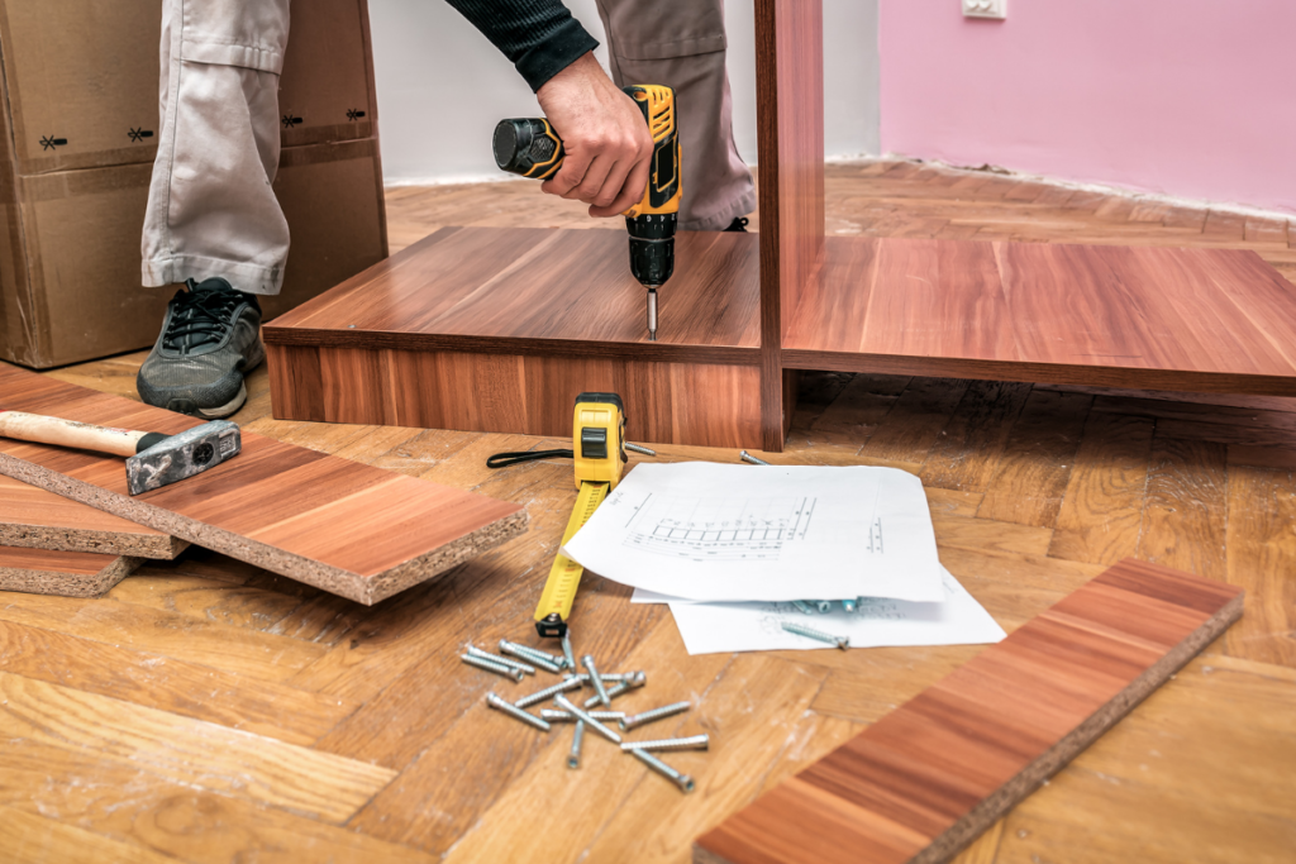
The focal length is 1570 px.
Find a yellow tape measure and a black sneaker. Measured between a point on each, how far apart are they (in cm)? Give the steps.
Yellow tape measure: at (592, 491), depth ≈ 123.5 cm
Black sneaker: at (204, 352), depth ≈ 151.4 cm
Gap across the image ≈ 40.4 cm
Depth gap = 151.4 - 123.5 = 27.9 cm
Straight-line distance = √(gap across the image² + depth gap²) = √(40.4² + 27.9²) = 49.1 cm
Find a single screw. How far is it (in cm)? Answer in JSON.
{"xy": [670, 744], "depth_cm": 96.3}
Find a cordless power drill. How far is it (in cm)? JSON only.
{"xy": [651, 209], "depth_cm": 132.1}
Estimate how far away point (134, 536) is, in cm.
115.9
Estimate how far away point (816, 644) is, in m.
1.05
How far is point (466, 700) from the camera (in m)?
1.02
